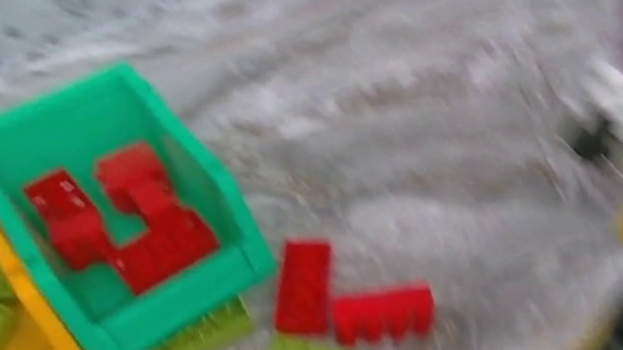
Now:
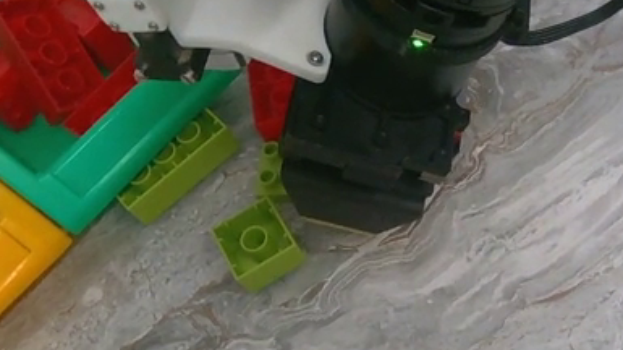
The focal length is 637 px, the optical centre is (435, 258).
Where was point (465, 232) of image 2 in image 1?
out of view
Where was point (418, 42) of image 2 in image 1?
moved
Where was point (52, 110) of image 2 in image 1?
[122, 269]
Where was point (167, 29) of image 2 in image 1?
moved
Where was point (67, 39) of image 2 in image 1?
[147, 207]
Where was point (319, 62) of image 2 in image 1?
moved
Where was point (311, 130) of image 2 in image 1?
moved
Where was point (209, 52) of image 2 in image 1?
moved
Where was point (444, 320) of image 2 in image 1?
out of view
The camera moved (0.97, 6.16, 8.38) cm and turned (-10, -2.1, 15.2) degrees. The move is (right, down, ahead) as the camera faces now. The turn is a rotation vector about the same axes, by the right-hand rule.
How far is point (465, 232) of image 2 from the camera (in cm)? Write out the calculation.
Match in image 1: out of view, so can't triangulate
Depth by eye ≈ 31.0 cm
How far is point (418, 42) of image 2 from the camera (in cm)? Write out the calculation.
Match in image 1: it moved, so can't triangulate
Depth by eye ≈ 19.9 cm
